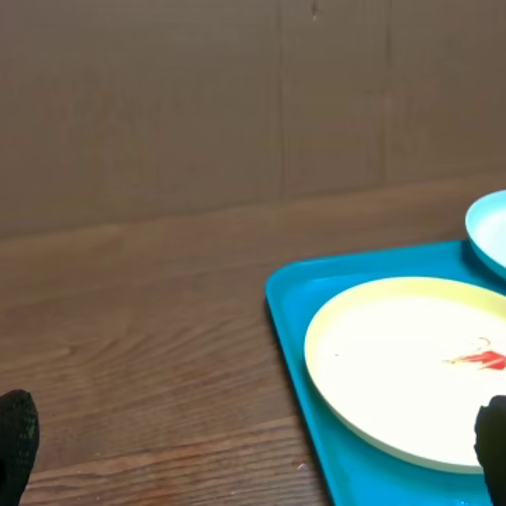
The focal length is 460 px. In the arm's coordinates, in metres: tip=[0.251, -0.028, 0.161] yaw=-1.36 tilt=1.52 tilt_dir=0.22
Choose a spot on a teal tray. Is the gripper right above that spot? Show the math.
Teal tray: pixel (374, 479)
Spot straight below the gripper: below the image
Gap right in the image ≈ 0.058 m
Gap up in the image ≈ 0.100 m
Image right, in the arm's axes = (cos(yaw), sin(yaw)) = (cos(-1.36), sin(-1.36)) = (0.209, -0.978)
Image up, in the arm's axes = (-sin(yaw), cos(yaw)) = (0.978, 0.209)
Move = gap right × image right + gap up × image up = 0.058 × (0.209, -0.978) + 0.100 × (0.978, 0.209) = (0.110, -0.036) m
Target = tip + move = (0.251, -0.028) + (0.110, -0.036) = (0.361, -0.064) m
Distance to move = √(0.110² + (-0.036)²) = 0.116 m
Lined up (within 0.02 m)? 0.116 ≥ 0.02, so no
